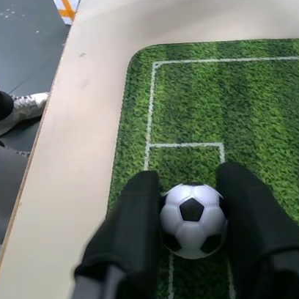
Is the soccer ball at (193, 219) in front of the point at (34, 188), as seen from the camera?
yes
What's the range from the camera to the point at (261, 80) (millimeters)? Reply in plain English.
The estimated depth of the point at (261, 80) from the camera is 128 millimeters.
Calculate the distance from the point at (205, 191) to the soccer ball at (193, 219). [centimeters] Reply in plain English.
The straight-line distance between the point at (205, 191) and the soccer ball at (193, 219) is 0.9 centimeters.
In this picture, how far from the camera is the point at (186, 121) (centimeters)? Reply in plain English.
The distance from the camera to the point at (186, 121) is 12.1 centimeters.
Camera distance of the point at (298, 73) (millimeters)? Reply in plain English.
The distance between the lens and the point at (298, 73) is 128 millimeters.
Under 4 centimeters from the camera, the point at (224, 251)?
no
